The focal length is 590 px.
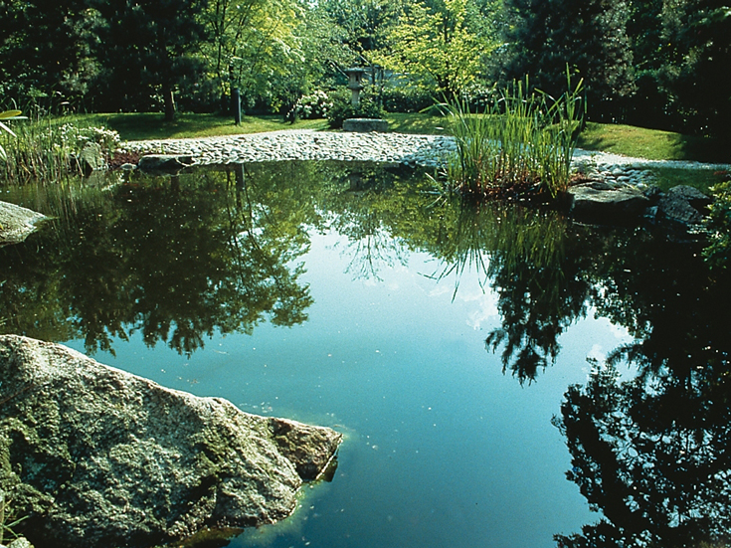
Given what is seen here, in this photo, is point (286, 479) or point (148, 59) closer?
point (286, 479)

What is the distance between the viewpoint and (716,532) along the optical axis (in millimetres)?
2495

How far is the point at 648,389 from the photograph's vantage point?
371 centimetres

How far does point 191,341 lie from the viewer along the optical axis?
412cm

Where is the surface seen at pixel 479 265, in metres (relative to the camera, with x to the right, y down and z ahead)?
(1.20, -0.09, 6.21)

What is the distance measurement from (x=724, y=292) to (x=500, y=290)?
1977 mm

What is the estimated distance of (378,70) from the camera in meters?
24.8

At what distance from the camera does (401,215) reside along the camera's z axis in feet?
27.6

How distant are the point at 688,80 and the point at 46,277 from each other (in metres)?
11.3

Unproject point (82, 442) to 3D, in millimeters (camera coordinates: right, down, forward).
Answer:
(-1162, 689, 2361)

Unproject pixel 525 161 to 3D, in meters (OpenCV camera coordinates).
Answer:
(2.41, -1.70, 8.93)

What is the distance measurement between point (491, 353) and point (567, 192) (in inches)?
210

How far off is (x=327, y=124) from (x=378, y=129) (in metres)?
2.12

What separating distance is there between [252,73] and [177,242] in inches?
489

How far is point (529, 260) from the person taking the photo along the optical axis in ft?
20.7

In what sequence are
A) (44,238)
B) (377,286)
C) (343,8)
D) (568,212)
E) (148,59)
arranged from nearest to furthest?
(377,286) → (44,238) → (568,212) → (148,59) → (343,8)

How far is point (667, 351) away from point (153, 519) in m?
3.59

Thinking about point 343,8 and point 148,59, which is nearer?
point 148,59

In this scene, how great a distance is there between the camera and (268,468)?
259 cm

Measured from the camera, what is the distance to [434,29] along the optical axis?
63.4ft

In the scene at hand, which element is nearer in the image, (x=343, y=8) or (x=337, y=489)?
(x=337, y=489)

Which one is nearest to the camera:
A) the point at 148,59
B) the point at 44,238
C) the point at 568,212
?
the point at 44,238

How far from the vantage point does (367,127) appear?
17.0 meters
